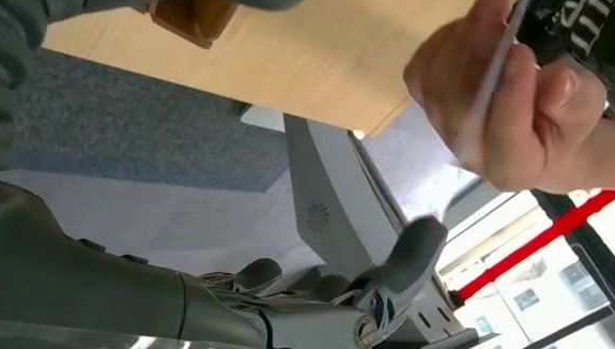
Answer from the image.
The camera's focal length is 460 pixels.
Question: Estimate depth: the spot at (347, 248).
Answer: Estimated at 1.19 metres.

Question: I want to know how far the spot at (319, 151) is from the camera.
Answer: 1.27 metres from the camera.

Question: How far away from the viewer does the spot at (359, 185) sit?
Answer: About 1.27 metres.

Question: Let me know whether the spot at (355, 256) is farther from the camera than 0.5 metres. (yes/no)
Answer: yes

Question: Looking at this photo, what's the depth of the spot at (329, 219)?
Answer: The camera is 1.24 metres from the spot at (329, 219).

